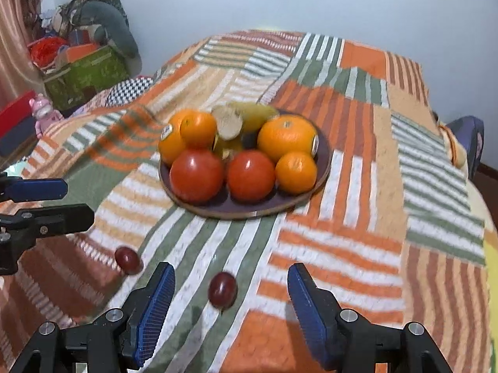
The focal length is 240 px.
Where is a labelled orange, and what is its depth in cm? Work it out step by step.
Pixel: (296, 168)
Opposite edges: (296, 151), (296, 194)
Span in the image = 194 - 151 = 43 px
Physical span: about 3.8 cm
Distance = focal length * physical span / span in the image = 240 * 3.8 / 43 = 21.2 cm
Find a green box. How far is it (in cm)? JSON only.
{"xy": [100, 69], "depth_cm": 116.2}
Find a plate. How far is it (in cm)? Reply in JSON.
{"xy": [222, 207], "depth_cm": 22.1}
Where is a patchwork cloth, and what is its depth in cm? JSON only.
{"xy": [398, 235], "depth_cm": 18.1}
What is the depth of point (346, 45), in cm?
45.6
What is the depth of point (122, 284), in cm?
18.0
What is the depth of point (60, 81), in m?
1.070
